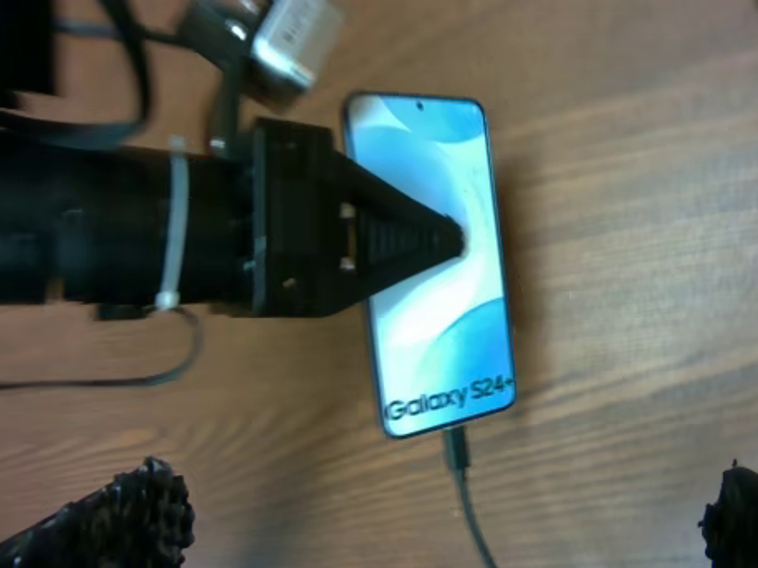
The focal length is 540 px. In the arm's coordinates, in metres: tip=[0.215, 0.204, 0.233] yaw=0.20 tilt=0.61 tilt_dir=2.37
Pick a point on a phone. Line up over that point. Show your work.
Phone: at (417, 134)
Spot straight below the gripper: (612, 380)
Offset right in the image ~ -0.073 m
Offset up in the image ~ 0.119 m
Image right, in the arm's axes = (cos(yaw), sin(yaw)) = (cos(0.20), sin(0.20)) = (0.980, 0.199)
Image up, in the arm's axes = (-sin(yaw), cos(yaw)) = (-0.199, 0.980)
Move = offset right * image right + offset up * image up = -0.073 * (0.980, 0.199) + 0.119 * (-0.199, 0.980) = (-0.095, 0.102) m
New position = tip + move = (0.215, 0.204) + (-0.095, 0.102) = (0.120, 0.306) m
Distance to move = sqrt((-0.095)**2 + 0.102**2) = 0.139 m
Lined up before the move (within 0.02 m)? 0.139 >= 0.02, so no
